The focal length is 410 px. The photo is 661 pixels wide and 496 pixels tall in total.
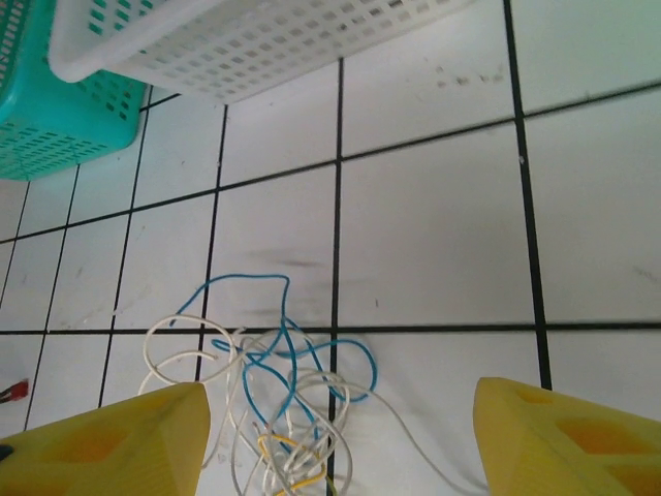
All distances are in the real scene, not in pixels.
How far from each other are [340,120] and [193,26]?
0.311 ft

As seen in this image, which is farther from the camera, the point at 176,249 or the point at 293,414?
the point at 176,249

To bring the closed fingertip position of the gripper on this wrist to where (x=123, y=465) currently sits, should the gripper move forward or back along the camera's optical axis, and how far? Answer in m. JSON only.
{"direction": "back", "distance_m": 0.033}

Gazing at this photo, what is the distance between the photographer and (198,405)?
0.089m

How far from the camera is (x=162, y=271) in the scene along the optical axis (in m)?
0.302

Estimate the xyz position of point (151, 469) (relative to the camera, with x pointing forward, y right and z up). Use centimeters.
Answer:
(6.7, -3.0, -3.6)

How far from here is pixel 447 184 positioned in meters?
0.206

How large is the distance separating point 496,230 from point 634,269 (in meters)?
0.055

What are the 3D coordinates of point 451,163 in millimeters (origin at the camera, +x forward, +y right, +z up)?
(208, 62, 45)

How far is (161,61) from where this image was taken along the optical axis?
8.97 inches

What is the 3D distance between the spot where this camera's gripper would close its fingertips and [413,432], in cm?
11.1

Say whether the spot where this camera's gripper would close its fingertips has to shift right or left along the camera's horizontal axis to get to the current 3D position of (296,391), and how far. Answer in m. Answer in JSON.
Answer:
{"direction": "left", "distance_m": 0.020}

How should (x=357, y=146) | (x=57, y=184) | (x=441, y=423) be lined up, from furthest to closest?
(x=57, y=184)
(x=357, y=146)
(x=441, y=423)

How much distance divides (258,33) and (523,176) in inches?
6.06

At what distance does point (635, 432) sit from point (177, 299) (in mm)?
272

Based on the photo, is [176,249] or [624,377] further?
[176,249]

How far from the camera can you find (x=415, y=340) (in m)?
0.196

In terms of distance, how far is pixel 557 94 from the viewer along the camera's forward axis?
189 millimetres

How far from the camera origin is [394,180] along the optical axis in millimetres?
223

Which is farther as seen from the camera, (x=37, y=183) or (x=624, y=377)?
(x=37, y=183)

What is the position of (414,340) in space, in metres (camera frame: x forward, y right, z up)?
(0.196, 0.041, -0.042)

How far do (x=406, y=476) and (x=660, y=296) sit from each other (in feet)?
0.419

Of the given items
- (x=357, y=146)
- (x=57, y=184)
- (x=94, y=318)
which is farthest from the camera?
(x=57, y=184)

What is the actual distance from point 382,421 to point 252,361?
0.084 metres

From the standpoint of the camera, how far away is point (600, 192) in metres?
0.171

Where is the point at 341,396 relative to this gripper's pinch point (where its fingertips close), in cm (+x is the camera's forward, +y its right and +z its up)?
(11.2, 0.4, -3.8)

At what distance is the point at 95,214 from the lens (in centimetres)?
36.9
